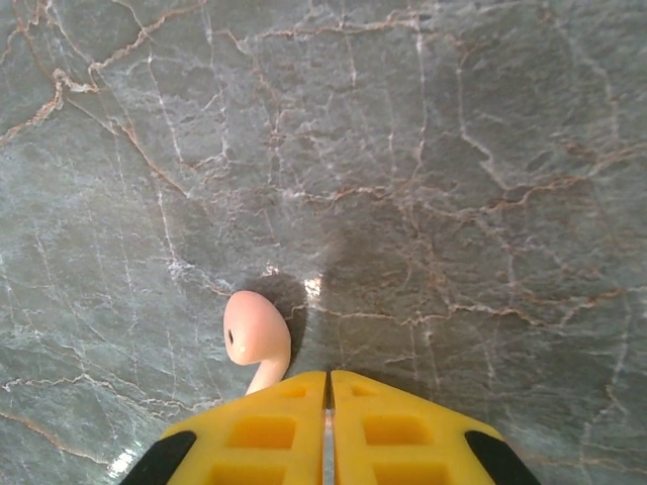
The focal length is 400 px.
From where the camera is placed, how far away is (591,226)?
0.07 meters

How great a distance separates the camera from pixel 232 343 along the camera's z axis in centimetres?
8.6

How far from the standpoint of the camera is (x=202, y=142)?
8.7 cm

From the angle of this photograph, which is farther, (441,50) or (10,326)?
(10,326)

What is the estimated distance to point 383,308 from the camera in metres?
0.08

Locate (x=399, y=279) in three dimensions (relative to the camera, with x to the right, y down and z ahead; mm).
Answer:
(15, 8, 80)

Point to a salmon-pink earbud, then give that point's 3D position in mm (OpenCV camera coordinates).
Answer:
(255, 329), at (-15, 19, 84)

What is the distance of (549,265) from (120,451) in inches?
5.68

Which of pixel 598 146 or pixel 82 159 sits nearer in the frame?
pixel 598 146

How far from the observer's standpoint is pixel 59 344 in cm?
12.9

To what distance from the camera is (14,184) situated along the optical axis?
4.49 inches

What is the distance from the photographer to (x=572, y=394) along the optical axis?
7.4 cm

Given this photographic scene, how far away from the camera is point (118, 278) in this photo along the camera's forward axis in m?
0.11

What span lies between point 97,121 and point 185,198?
0.099ft

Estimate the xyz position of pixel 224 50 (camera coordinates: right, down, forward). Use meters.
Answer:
(-0.021, -0.038, 0.079)

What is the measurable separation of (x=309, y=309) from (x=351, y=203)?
27 millimetres

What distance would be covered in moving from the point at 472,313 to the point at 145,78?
0.09 metres

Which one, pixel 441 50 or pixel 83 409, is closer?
pixel 441 50
